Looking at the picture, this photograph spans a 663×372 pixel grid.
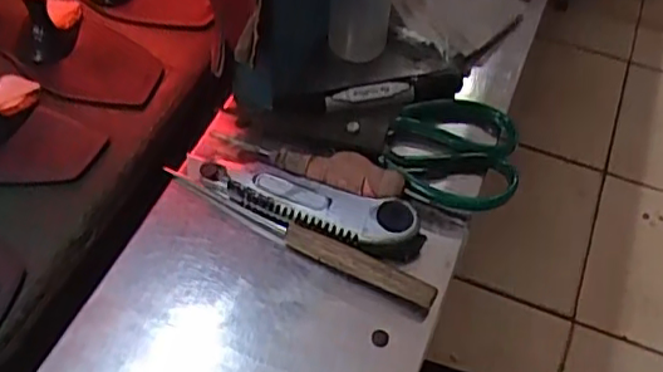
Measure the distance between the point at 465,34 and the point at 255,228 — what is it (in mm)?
314

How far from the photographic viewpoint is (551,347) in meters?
1.283

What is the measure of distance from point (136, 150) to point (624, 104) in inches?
59.19

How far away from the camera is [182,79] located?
0.576 meters

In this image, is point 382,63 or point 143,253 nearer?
point 143,253

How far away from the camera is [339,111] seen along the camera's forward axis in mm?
527

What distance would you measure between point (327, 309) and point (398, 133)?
0.155m

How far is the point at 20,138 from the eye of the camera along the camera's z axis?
20.94 inches

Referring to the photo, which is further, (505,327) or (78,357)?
(505,327)

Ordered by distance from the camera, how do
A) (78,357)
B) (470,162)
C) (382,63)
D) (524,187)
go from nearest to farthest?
(78,357) < (470,162) < (382,63) < (524,187)

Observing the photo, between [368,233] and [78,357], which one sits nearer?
[78,357]

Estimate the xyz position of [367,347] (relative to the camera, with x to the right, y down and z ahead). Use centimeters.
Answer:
(2.1, 9.7, 42.2)

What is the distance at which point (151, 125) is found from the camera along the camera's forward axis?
0.555m

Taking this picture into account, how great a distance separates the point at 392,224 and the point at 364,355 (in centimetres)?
8.6

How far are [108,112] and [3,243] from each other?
13.5 cm

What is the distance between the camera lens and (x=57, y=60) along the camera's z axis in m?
0.595

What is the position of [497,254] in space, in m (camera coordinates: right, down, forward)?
(0.451, 0.186, 1.911)

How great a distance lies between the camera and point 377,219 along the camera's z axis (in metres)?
0.455

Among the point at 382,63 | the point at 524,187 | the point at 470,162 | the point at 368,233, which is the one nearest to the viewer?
the point at 368,233

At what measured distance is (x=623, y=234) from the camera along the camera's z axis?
1489mm

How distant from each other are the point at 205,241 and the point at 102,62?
0.731 feet

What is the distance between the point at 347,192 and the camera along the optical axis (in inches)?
18.36

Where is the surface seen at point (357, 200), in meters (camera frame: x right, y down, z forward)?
(0.017, 0.010, 0.464)
